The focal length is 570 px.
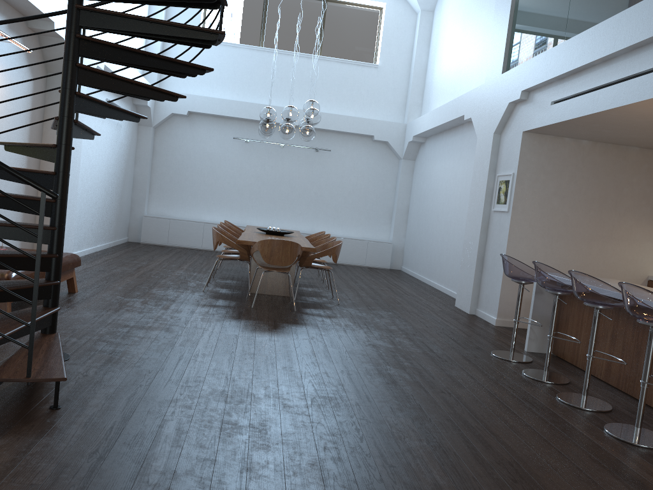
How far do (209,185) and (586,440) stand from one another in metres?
10.5

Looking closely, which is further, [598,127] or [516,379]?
[598,127]

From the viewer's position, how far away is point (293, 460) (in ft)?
9.32

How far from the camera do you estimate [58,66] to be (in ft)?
23.1

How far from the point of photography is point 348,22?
520 inches

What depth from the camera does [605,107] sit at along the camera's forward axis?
17.8 ft

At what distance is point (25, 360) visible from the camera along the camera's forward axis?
10.9ft

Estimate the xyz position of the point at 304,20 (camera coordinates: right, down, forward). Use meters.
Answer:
(-0.51, -5.21, 13.11)

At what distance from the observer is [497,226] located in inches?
299

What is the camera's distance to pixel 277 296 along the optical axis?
761 cm

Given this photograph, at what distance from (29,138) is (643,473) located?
22.8ft

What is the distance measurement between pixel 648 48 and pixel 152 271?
22.4 feet

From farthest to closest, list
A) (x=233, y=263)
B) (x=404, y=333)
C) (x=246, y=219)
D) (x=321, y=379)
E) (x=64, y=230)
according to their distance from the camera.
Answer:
(x=246, y=219) → (x=233, y=263) → (x=404, y=333) → (x=321, y=379) → (x=64, y=230)

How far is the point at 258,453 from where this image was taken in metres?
2.87

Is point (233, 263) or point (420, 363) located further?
point (233, 263)

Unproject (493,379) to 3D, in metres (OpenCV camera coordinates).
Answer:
(1.40, 1.13, 4.76)

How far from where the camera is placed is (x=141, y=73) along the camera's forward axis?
1208cm

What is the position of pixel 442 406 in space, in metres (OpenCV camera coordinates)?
(0.80, 1.12, 3.93)

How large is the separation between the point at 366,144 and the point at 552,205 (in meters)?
6.47

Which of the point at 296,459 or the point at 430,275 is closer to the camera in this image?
the point at 296,459

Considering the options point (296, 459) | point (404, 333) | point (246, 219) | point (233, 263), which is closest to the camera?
point (296, 459)

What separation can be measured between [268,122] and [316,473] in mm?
5946

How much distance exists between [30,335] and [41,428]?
491 millimetres
